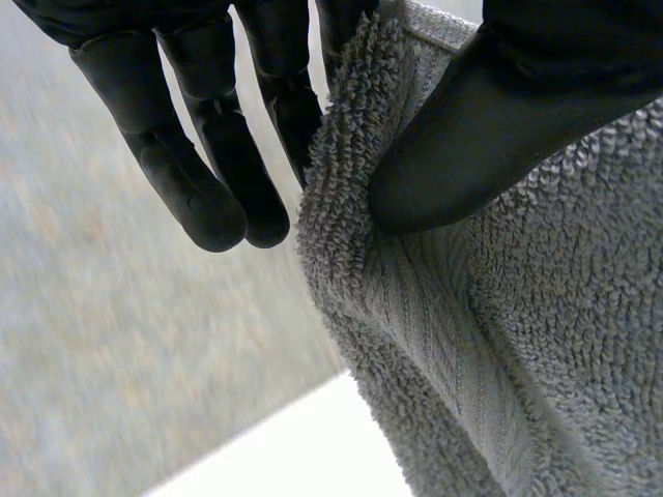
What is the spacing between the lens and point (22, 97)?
1.861 feet

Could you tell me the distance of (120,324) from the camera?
61.4cm

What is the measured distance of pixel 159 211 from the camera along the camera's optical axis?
2.081ft

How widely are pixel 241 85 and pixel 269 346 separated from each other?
445 millimetres

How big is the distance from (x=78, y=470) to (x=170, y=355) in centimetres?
20.3

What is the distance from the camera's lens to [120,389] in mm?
614

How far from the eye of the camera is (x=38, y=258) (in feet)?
1.892

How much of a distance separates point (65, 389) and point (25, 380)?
0.172 ft

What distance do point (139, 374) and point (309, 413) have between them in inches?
10.80

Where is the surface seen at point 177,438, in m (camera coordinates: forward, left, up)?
(0.644, 0.247, -0.298)

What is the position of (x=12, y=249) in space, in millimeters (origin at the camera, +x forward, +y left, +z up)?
(565, 449, 4)

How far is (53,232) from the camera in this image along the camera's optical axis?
0.583m

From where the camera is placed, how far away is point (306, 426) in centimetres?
63.8

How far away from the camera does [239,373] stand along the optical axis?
0.679m
